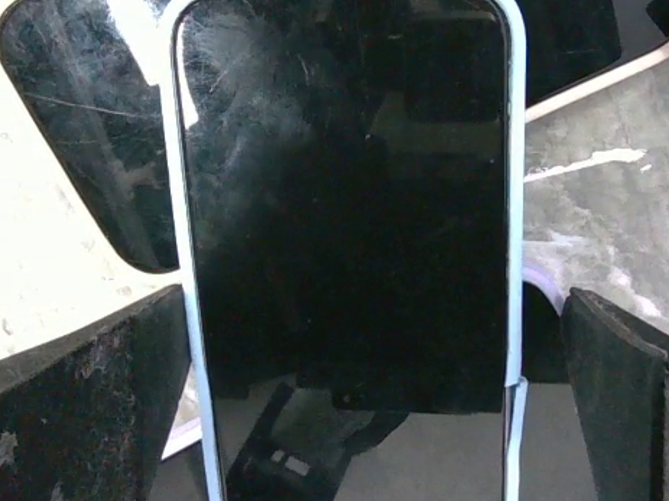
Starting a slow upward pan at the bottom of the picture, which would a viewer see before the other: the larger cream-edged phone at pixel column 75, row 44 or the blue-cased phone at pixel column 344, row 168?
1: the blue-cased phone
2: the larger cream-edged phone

1: the blue-cased phone

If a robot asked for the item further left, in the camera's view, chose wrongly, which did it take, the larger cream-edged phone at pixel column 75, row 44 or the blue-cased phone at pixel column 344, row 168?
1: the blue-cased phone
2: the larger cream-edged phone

1: the blue-cased phone

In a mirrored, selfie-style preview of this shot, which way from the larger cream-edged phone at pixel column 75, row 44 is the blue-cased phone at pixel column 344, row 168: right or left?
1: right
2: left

2: left

